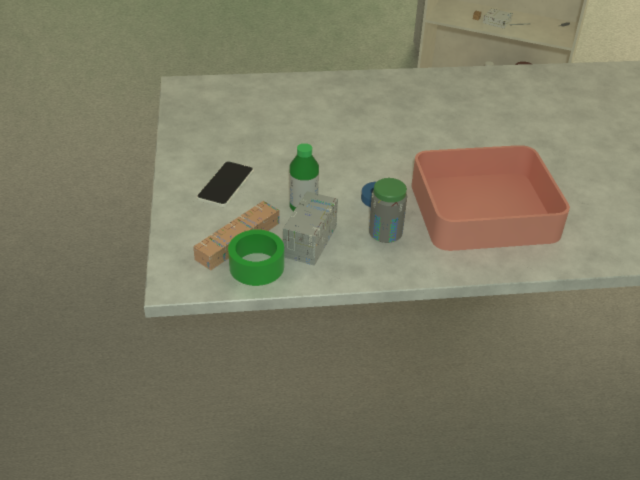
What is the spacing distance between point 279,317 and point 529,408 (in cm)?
80.2

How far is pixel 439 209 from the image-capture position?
1609 millimetres

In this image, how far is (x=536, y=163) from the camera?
5.407 ft

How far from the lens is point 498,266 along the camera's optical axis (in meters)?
1.49

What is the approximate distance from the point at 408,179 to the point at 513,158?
0.750ft

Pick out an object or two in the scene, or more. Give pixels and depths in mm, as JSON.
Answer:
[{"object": "box", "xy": [221, 238], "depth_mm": 1473}, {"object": "jar", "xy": [388, 210], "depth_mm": 1470}]

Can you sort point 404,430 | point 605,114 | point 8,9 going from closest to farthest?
point 605,114 → point 404,430 → point 8,9

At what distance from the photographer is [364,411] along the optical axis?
222.6 cm

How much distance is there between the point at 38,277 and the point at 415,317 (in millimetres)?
1245

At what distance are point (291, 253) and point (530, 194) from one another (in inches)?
21.31

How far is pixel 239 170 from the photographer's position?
168.4cm

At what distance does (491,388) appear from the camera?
2.30 meters

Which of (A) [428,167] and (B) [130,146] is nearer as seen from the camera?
(A) [428,167]

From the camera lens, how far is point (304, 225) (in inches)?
57.11

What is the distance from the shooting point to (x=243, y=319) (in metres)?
2.48

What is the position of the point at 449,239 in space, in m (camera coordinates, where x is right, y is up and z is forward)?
(0.246, 0.001, 1.498)

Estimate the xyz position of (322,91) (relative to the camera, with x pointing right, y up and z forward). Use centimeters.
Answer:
(0.6, 37.0, 196.1)

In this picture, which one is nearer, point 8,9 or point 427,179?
point 427,179
